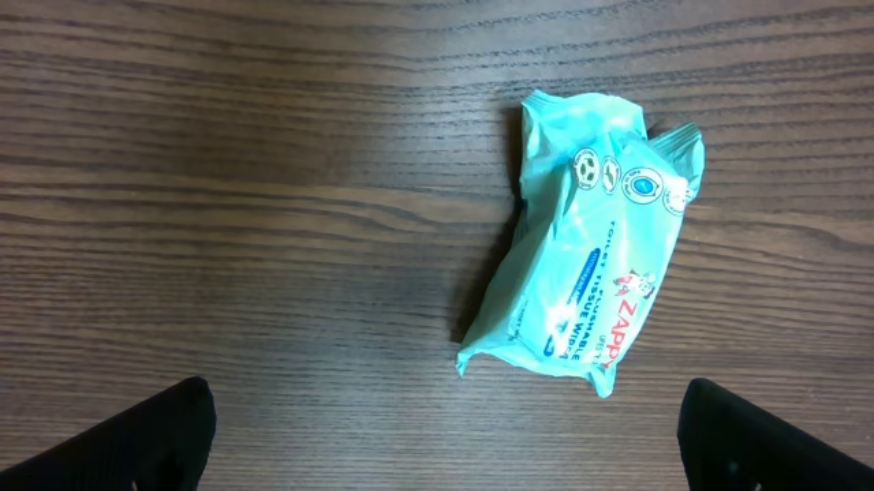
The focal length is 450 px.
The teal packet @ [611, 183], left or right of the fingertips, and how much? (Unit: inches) Right 2.5 inches
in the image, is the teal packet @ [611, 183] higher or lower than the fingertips Higher
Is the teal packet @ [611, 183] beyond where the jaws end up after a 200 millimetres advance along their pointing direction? No
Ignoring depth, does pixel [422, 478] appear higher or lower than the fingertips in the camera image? Lower
